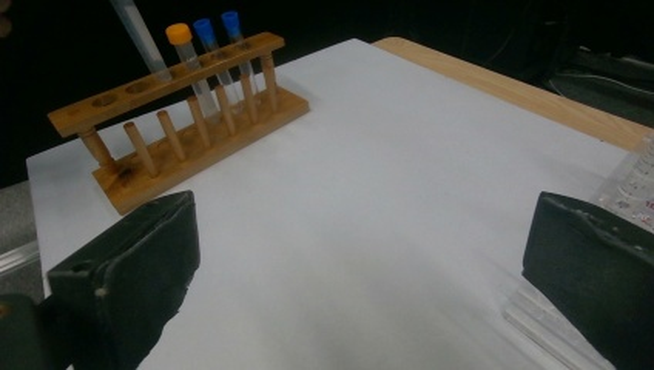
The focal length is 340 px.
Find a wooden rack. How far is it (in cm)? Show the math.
Location: (138, 176)
Edges: (96, 159), (279, 88)
Span in pixels = √((279 − 96)² + (159 − 88)²) = 196 px
Real span ≈ 20.2 cm
Distance from the camera = focal length × real span ÷ span in pixels = 340 × 20.2 ÷ 196 = 35.0 cm
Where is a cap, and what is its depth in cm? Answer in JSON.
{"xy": [178, 31], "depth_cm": 30.9}
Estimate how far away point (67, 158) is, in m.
0.389
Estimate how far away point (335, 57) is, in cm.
53.8
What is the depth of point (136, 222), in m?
0.069
